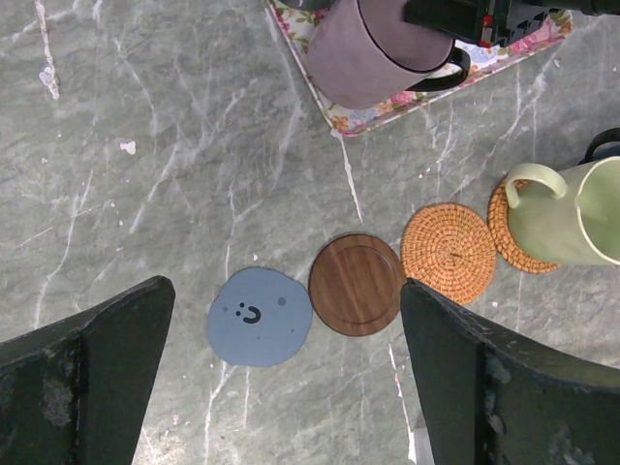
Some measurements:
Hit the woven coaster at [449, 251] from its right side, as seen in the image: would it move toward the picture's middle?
yes
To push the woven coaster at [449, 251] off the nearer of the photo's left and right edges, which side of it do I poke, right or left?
left
